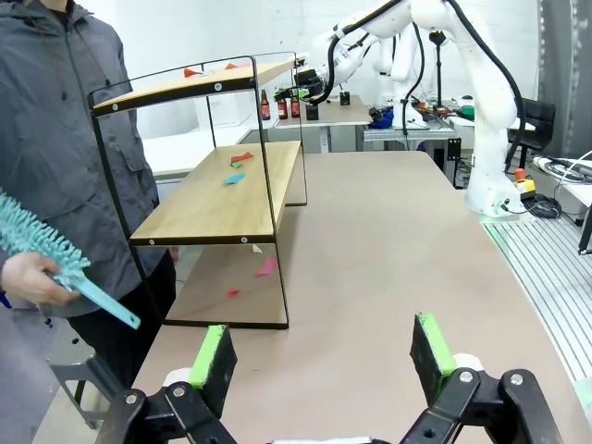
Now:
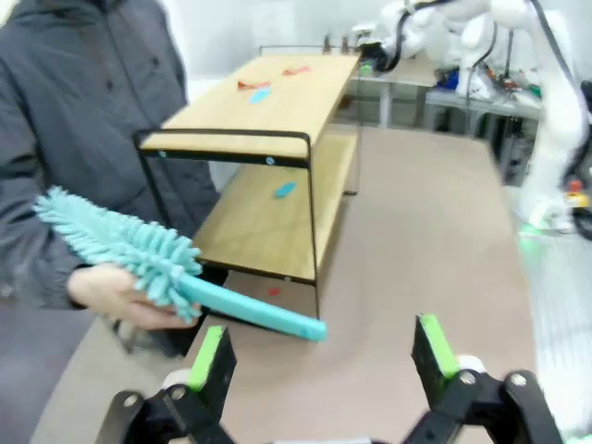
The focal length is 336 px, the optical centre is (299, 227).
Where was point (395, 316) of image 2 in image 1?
[368, 294]
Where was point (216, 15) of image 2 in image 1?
[158, 77]
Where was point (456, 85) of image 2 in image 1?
[392, 119]
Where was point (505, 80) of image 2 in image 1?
[439, 108]
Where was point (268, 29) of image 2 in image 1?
hidden
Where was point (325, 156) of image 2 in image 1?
[271, 155]
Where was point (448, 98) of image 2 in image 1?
[385, 132]
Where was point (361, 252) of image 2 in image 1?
[320, 246]
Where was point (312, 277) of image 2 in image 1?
[270, 233]
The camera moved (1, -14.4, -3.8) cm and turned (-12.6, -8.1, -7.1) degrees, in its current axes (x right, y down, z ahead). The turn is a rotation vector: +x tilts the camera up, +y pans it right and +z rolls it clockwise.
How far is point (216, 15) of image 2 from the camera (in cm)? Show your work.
Match in image 1: (158, 77)
Lens distortion: too large to triangulate
Depth ≈ 184.6 cm
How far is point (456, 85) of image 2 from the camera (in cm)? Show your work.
Match in image 1: (392, 119)
Lens distortion: too large to triangulate
Depth ≈ 184.6 cm
